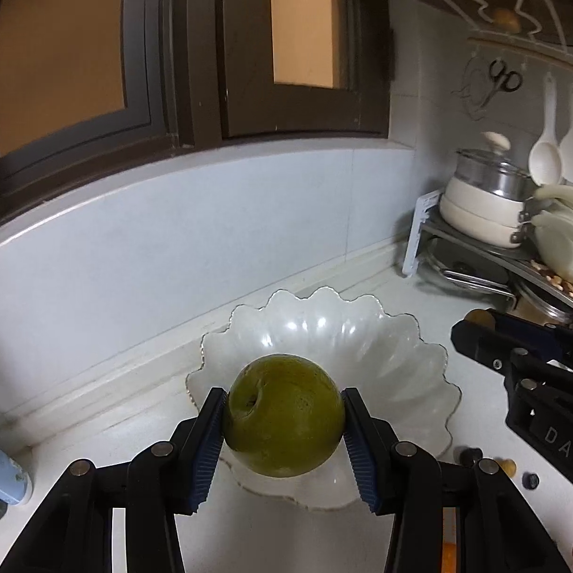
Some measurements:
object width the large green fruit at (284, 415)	0.043 meters.
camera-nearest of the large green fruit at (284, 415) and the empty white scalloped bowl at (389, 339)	The large green fruit.
